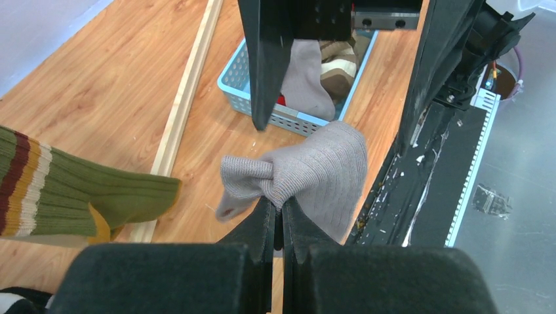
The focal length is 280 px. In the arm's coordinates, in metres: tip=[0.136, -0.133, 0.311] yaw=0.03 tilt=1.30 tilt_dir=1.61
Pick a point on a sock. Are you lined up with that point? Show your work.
Sock: pixel (313, 170)
Going straight down, the gripper lands at: (281, 195)
Error right in the picture ≈ 0.016 m
Error up in the picture ≈ 0.005 m
Picture right, in the arm's axes = (cos(yaw), sin(yaw)) = (cos(0.03), sin(0.03)) = (1.000, 0.030)
Picture up, in the arm's axes = (-sin(yaw), cos(yaw)) = (-0.030, 1.000)
Move = error right * picture right + error up * picture up = 0.016 * (1.000, 0.030) + 0.005 * (-0.030, 1.000) = (0.016, 0.005) m
Target = tip + move = (0.136, -0.133) + (0.016, 0.005) = (0.152, -0.128) m
Distance to move = sqrt(0.016^2 + 0.005^2) = 0.017 m
Lined up (within 0.02 m)? 0.017 < 0.02, so yes
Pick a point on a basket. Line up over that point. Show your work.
Basket: pixel (292, 120)
Going straight down, the gripper lands at: (281, 195)
Error right in the picture ≈ 0.001 m
Error up in the picture ≈ 0.208 m
Picture right, in the arm's axes = (cos(yaw), sin(yaw)) = (cos(0.03), sin(0.03)) = (1.000, 0.030)
Picture up, in the arm's axes = (-sin(yaw), cos(yaw)) = (-0.030, 1.000)
Move = error right * picture right + error up * picture up = 0.001 * (1.000, 0.030) + 0.208 * (-0.030, 1.000) = (-0.005, 0.208) m
Target = tip + move = (0.136, -0.133) + (-0.005, 0.208) = (0.131, 0.075) m
Distance to move = sqrt((-0.005)^2 + 0.208^2) = 0.208 m
Lined up before moving (within 0.02 m)? 0.208 >= 0.02, so no
